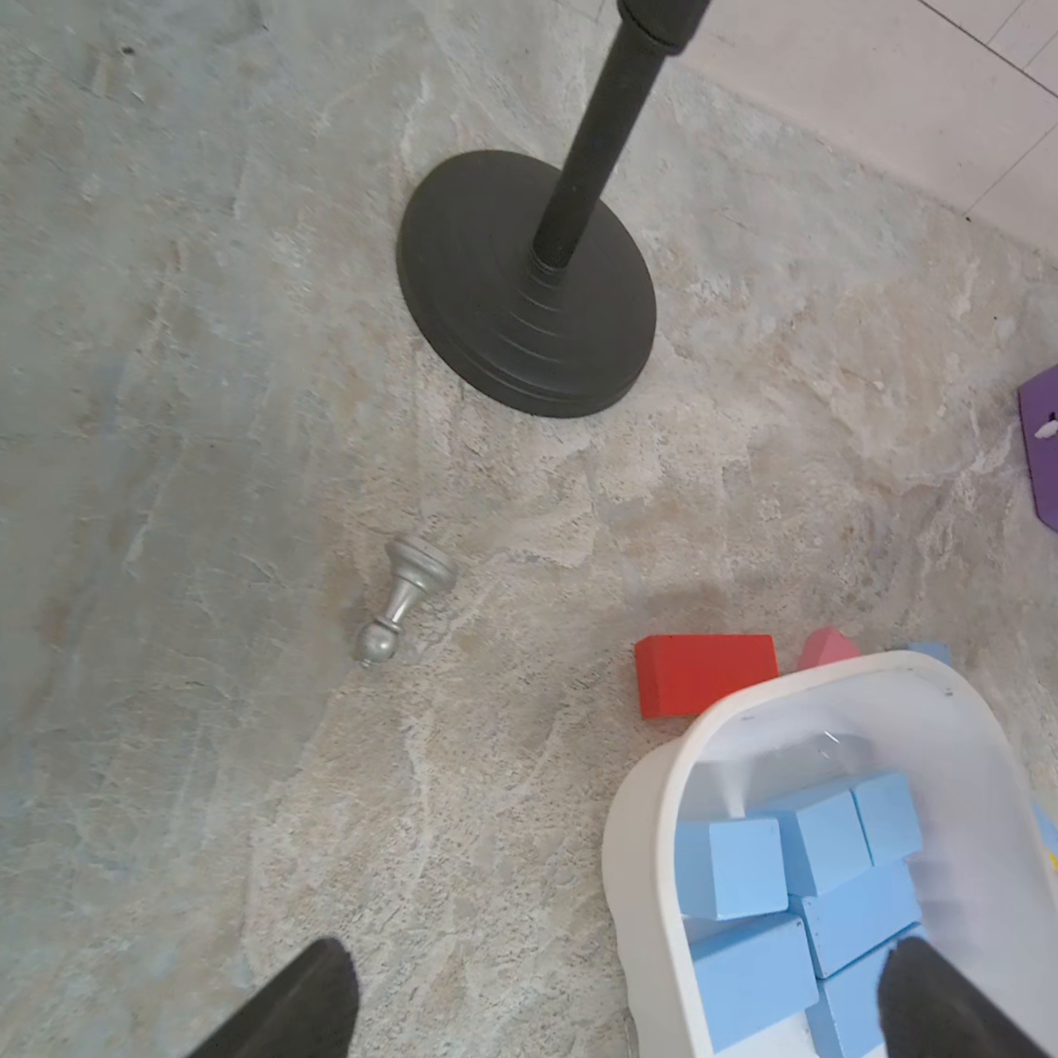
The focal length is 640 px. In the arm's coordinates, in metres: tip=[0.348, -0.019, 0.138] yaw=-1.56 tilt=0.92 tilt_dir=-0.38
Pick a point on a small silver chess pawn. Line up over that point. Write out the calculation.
Small silver chess pawn: at (422, 563)
Where the gripper would land: (445, 904)
Gap right in the picture ≈ -0.021 m
Gap up in the picture ≈ 0.094 m
Picture right, in the arm's axes = (cos(yaw), sin(yaw)) = (cos(-1.56), sin(-1.56)) = (0.011, -1.000)
Picture up, in the arm's axes = (-sin(yaw), cos(yaw)) = (1.000, 0.011)
Move = gap right × picture right + gap up × picture up = -0.021 × (0.011, -1.000) + 0.094 × (1.000, 0.011) = (0.094, 0.022) m
Goal = tip + move = (0.348, -0.019) + (0.094, 0.022) = (0.442, 0.003) m
Distance to move = √(0.094² + 0.022²) = 0.097 m
Lined up already (within 0.02 m)? 0.097 ≥ 0.02, so no
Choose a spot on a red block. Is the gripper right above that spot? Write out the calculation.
Red block: at (688, 670)
Where the gripper would land: (445, 904)
Gap right in the picture ≈ 0.081 m
Gap up in the picture ≈ 0.075 m
Picture right, in the arm's axes = (cos(yaw), sin(yaw)) = (cos(-1.56), sin(-1.56)) = (0.011, -1.000)
Picture up, in the arm's axes = (-sin(yaw), cos(yaw)) = (1.000, 0.011)
Move = gap right × picture right + gap up × picture up = 0.081 × (0.011, -1.000) + 0.075 × (1.000, 0.011) = (0.076, -0.080) m
Goal = tip + move = (0.348, -0.019) + (0.076, -0.080) = (0.424, -0.099) m
Distance to move = √(0.076² + (-0.080)²) = 0.110 m
Lined up (within 0.02 m)? 0.110 ≥ 0.02, so no
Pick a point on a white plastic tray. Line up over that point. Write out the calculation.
White plastic tray: at (886, 709)
Where the gripper would land: (445, 904)
Gap right in the picture ≈ 0.166 m
Gap up in the picture ≈ 0.065 m
Picture right, in the arm's axes = (cos(yaw), sin(yaw)) = (cos(-1.56), sin(-1.56)) = (0.011, -1.000)
Picture up, in the arm's axes = (-sin(yaw), cos(yaw)) = (1.000, 0.011)
Move = gap right × picture right + gap up × picture up = 0.166 × (0.011, -1.000) + 0.065 × (1.000, 0.011) = (0.067, -0.165) m
Goal = tip + move = (0.348, -0.019) + (0.067, -0.165) = (0.415, -0.184) m
Distance to move = √(0.067² + (-0.165)²) = 0.178 m
Lined up already (within 0.02 m)? 0.178 ≥ 0.02, so no
